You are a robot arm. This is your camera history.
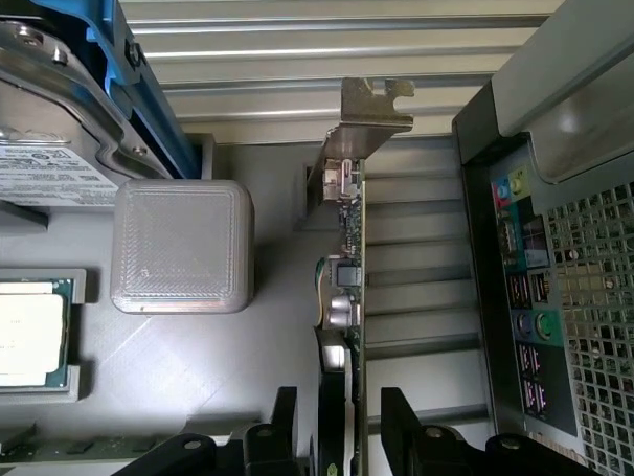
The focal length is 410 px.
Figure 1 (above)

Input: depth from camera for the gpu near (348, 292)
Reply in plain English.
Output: 153 mm or so.
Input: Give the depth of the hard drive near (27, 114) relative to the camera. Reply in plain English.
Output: It's 105 mm away.
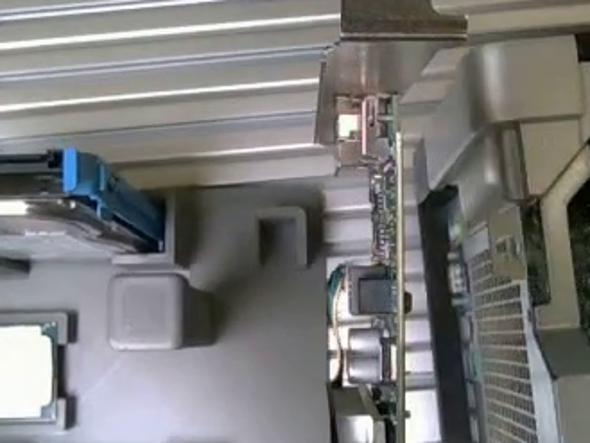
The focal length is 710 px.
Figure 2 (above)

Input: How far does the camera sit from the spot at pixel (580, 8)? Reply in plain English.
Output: The depth is 430 mm.
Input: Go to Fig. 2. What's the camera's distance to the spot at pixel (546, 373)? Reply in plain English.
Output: The depth is 235 mm.
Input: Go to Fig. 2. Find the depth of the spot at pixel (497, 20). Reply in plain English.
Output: Roughly 431 mm from the viewpoint.
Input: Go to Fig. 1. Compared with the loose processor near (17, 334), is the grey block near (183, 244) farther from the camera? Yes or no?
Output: no
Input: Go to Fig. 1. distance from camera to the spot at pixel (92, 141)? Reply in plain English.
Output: The depth is 123 mm.
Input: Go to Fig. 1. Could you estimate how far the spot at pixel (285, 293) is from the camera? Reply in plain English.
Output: Looks like 223 mm.
